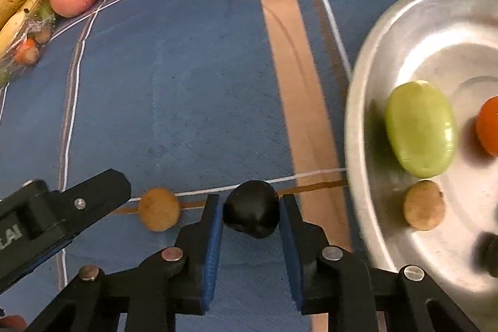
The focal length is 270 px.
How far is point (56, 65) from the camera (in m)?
0.259
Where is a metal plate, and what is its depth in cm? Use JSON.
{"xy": [472, 26], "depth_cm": 13.9}
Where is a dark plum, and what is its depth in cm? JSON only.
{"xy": [252, 214], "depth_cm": 11.7}
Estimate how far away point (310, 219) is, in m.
0.141
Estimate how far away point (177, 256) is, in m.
0.077
